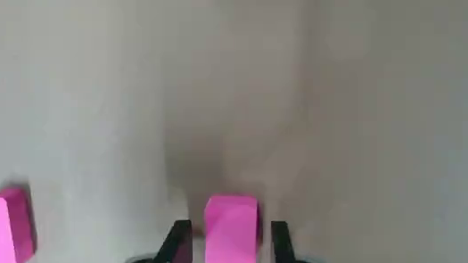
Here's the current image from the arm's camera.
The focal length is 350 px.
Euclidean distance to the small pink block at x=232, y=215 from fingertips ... 11 mm.
